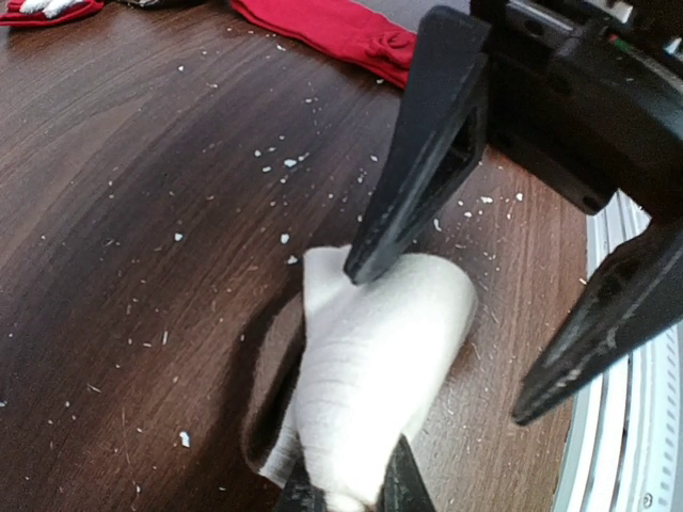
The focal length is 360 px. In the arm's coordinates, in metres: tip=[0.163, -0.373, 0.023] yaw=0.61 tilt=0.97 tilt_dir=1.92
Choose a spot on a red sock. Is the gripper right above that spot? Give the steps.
Red sock: at (343, 29)
Where the gripper would land: (354, 449)
Gap right in the image ~ -0.004 m
Gap up in the image ~ 0.252 m
Image right, in the arm's axes = (cos(yaw), sin(yaw)) = (cos(0.61), sin(0.61)) = (0.820, 0.573)
Image up, in the arm's axes = (-sin(yaw), cos(yaw)) = (-0.573, 0.820)
Move = gap right * image right + gap up * image up = -0.004 * (0.820, 0.573) + 0.252 * (-0.573, 0.820) = (-0.148, 0.204) m
New position = tip + move = (0.163, -0.373) + (-0.148, 0.204) = (0.015, -0.169) m
Distance to move = sqrt((-0.148)**2 + 0.204**2) = 0.252 m
Lined up (within 0.02 m)? 0.252 >= 0.02, so no
